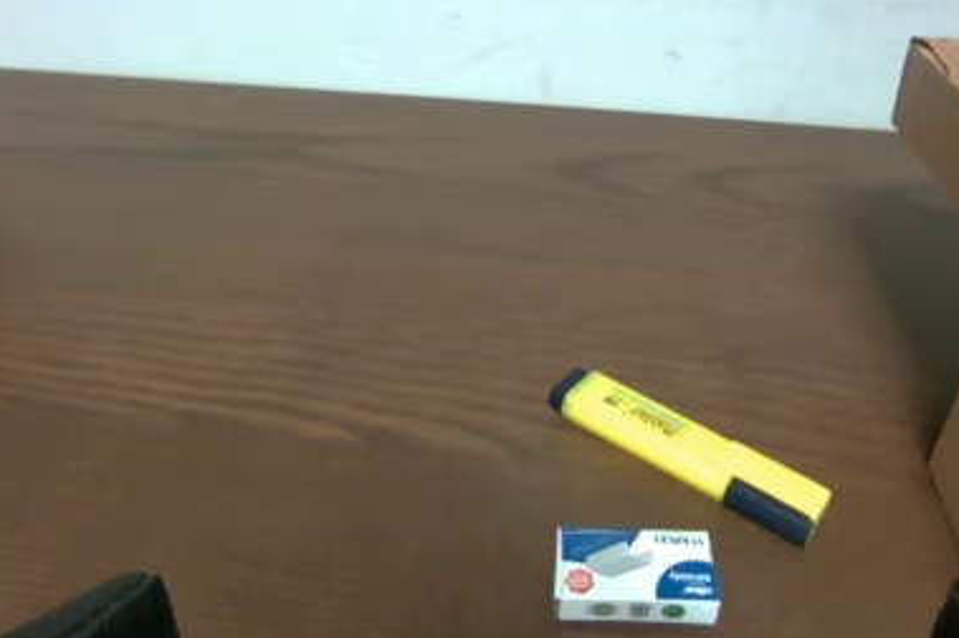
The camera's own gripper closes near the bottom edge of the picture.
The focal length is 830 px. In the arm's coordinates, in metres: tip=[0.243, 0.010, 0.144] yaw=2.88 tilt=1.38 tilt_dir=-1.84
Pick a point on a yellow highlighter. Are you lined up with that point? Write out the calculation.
Yellow highlighter: pixel (689, 441)
Spot straight below the gripper: below the picture
Error right in the picture ≈ 0.061 m
Error up in the picture ≈ 0.173 m
Picture right, in the arm's axes = (cos(yaw), sin(yaw)) = (cos(2.88), sin(2.88)) = (-0.966, 0.259)
Picture up, in the arm's axes = (-sin(yaw), cos(yaw)) = (-0.259, -0.966)
Move = error right · picture right + error up · picture up = 0.061 · (-0.966, 0.259) + 0.173 · (-0.259, -0.966) = (-0.104, -0.151) m
Goal = tip + move = (0.243, 0.010) + (-0.104, -0.151) = (0.139, -0.141) m
Length of the move = √((-0.104)² + (-0.151)²) = 0.183 m
Lined up (within 0.02 m)? 0.183 ≥ 0.02, so no
